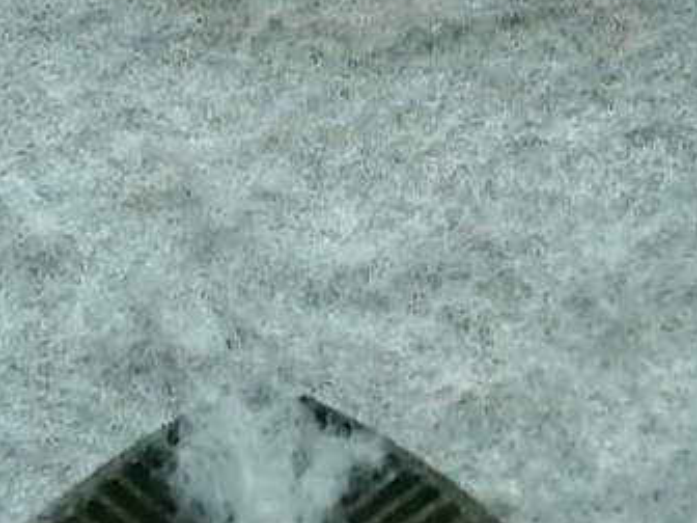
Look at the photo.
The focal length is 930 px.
1. What depth does the camera see the point at (519, 225) at? Round it. Say it as you would aloud.
Seven inches.
2. What depth does the camera see the point at (633, 212) at? Round it. Say it as you would aloud.
Seven inches.
3. What depth does the camera see the point at (552, 436) at? Round it. Say it as you would aloud.
Seven inches.
4. What depth does the camera see the point at (444, 430) at? Round it. Say it as you would aloud.
Seven inches.
5. What depth does the camera see the point at (623, 503) at? Round it. Say it as you would aloud.
Six inches.
6. What depth does the camera see the point at (177, 164) at? Round it. Say it as you would aloud.
Seven inches.
7. What distance is the point at (34, 351) from the camera at? Round it. Say it as you would aloud.
Seven inches.
